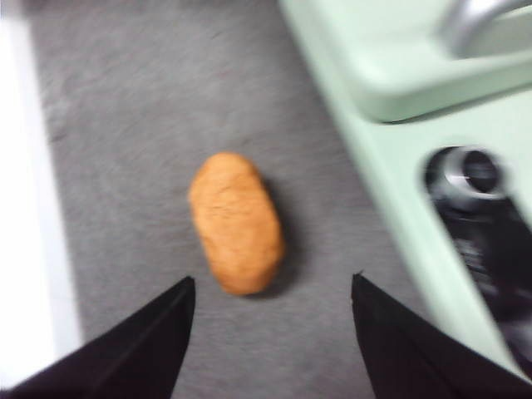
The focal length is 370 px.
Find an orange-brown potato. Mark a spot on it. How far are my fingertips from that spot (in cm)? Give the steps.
Where the fingertips would meet: pixel (275, 288), depth: about 12.3 cm
Orange-brown potato: pixel (235, 218), depth: about 21.7 cm
Forward = object depth - fingertip depth = 21.7 - 12.3 = 9.4 cm
Right of the fingertips: about -2.3 cm
Down from the fingertips: about -1.8 cm
Total distance = sqrt(forward^2 + right^2 + down^2) = sqrt(9.4^2 + (-2.3)^2 + (-1.8)^2) = 9.8 cm
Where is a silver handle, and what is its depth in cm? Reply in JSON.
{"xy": [468, 16], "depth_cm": 19.5}
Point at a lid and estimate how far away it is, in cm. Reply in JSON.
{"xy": [412, 58], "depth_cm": 21.1}
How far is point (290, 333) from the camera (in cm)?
23.8
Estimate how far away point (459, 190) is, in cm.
20.2
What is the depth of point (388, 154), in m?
0.22
